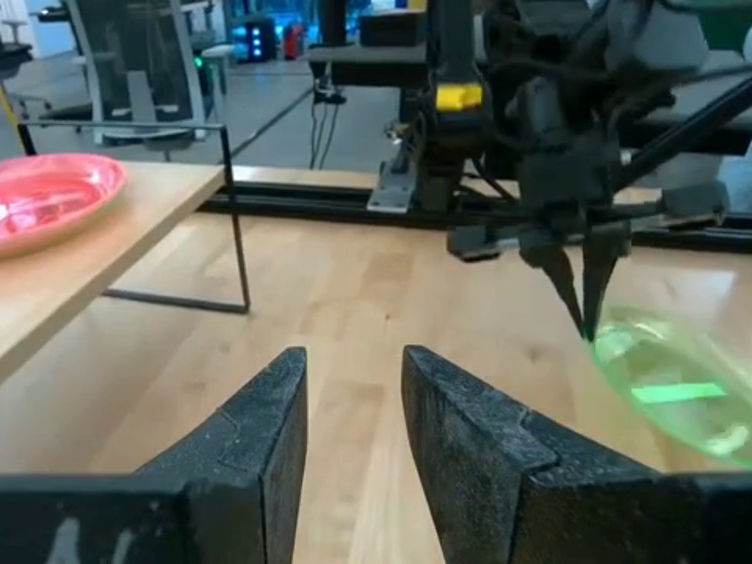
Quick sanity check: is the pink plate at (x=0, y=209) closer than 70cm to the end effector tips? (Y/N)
Y.
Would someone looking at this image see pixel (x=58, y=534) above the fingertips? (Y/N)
N.
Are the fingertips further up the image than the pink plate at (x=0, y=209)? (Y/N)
N.
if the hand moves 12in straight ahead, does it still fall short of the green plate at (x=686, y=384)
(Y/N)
N.
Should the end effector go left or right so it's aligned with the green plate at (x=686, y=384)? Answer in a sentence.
Measured against the claw, the green plate at (x=686, y=384) lies right.
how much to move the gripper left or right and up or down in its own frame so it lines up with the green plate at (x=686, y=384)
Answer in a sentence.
In the end effector's frame, pointing the fingers straight at the green plate at (x=686, y=384) calls for a shift of 28.2cm right and 14.9cm down.
